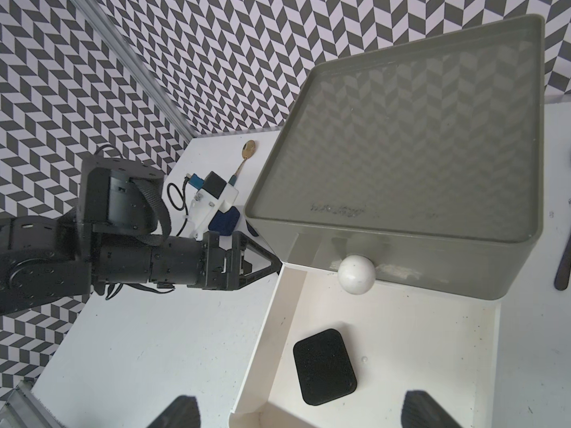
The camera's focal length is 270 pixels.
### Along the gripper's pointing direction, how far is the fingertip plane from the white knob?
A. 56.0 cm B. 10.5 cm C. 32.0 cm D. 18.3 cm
B

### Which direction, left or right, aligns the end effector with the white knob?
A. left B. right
B

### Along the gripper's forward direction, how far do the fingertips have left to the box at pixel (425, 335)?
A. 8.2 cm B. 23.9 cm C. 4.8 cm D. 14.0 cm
D

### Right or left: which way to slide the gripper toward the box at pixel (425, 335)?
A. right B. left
A

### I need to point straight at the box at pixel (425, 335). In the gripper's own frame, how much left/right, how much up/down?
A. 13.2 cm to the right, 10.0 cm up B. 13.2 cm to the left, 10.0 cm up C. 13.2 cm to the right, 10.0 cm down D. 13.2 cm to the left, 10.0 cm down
C

